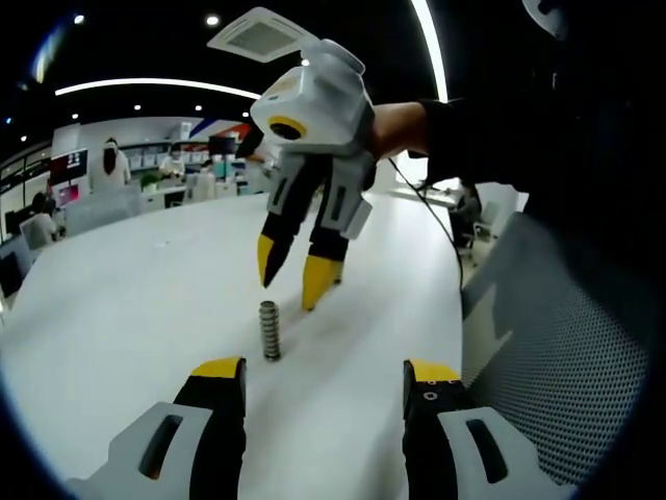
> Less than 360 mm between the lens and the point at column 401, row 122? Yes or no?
yes
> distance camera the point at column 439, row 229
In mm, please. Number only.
794
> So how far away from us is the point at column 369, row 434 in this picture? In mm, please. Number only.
115
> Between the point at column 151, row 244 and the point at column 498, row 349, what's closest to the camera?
point at column 498, row 349
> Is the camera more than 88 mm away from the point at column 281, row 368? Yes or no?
yes
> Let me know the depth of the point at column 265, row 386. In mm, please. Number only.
148
